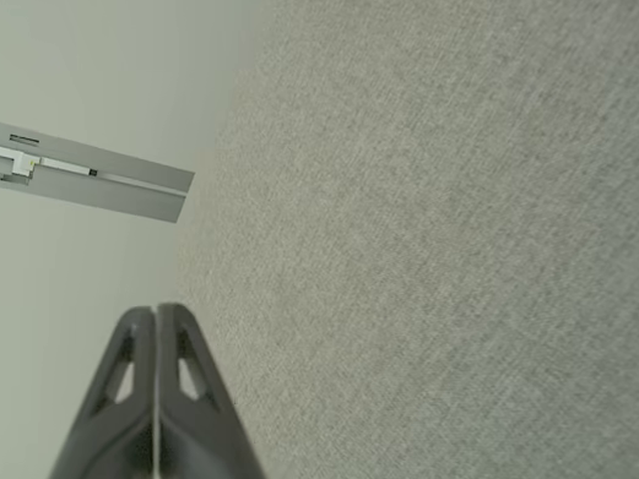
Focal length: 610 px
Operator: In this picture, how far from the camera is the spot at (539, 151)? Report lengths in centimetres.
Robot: Somewhere near 19.2 centimetres.
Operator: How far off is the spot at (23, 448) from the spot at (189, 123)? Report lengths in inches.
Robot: ~24.6 inches
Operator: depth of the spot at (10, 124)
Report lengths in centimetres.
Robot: The camera is 67.2 centimetres from the spot at (10, 124).
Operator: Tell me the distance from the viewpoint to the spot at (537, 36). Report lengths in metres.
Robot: Depth: 0.201 metres.
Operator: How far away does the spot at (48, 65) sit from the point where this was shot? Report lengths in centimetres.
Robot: 65.9 centimetres from the camera.
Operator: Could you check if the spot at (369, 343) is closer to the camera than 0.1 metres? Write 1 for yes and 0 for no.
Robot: 0
